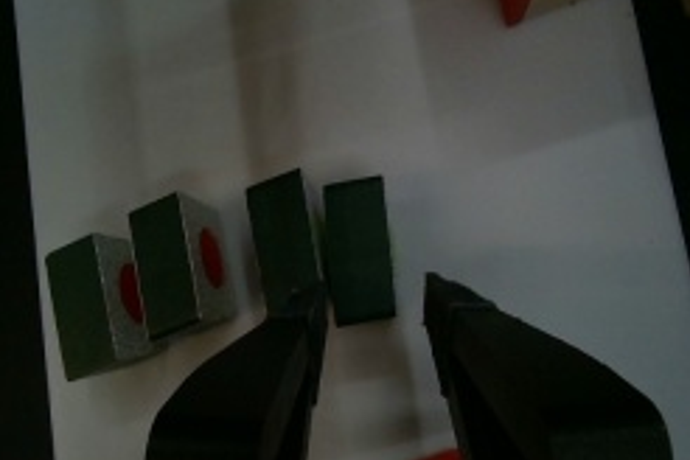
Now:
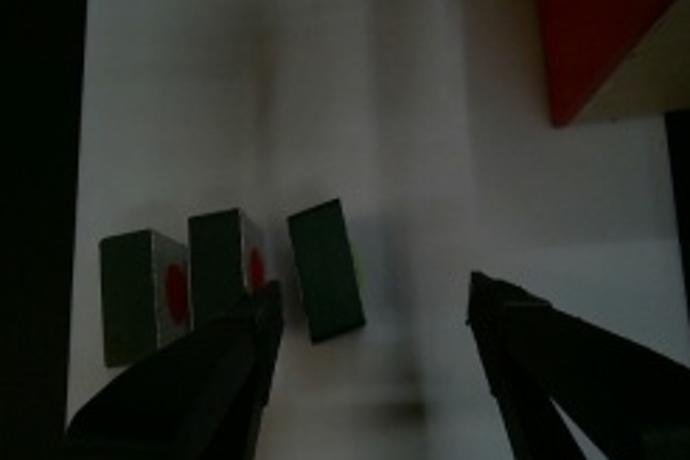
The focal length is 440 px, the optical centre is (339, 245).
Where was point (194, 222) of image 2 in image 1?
[135, 217]
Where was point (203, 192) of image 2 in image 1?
[154, 184]
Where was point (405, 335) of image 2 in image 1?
hidden
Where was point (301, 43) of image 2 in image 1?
[233, 6]
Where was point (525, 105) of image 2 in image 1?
[475, 10]
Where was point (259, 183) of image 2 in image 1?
[208, 162]
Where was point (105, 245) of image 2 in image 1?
[51, 260]
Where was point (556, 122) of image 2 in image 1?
[510, 21]
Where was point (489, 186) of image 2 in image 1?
[445, 107]
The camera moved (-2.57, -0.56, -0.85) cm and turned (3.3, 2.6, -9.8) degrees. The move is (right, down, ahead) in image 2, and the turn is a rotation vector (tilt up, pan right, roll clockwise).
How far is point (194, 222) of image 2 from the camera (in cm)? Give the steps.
In image 1: (135, 217)
Lens distortion: small
With the camera's turn undone = (135, 217) rotated by (-3.3, -2.6, 9.8) degrees = (117, 205)
Disparity in x = 117 - 194 = -77 px
Pixels from centre = 117 - 339 = -222 px
Depth = (focal length · move right - pixels from centre · move ahead) / disparity = (440 · (-2.57) - (-222) · (-0.85)) / (-77) = (-1130.8 - 188.7) / (-77) = -1319.5 / (-77) = 17.1 cm
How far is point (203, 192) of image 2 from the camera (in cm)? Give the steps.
In image 1: (154, 184)
Lens distortion: small, but non-square pixels can throw off triangulation
Depth ≈ 20.4 cm
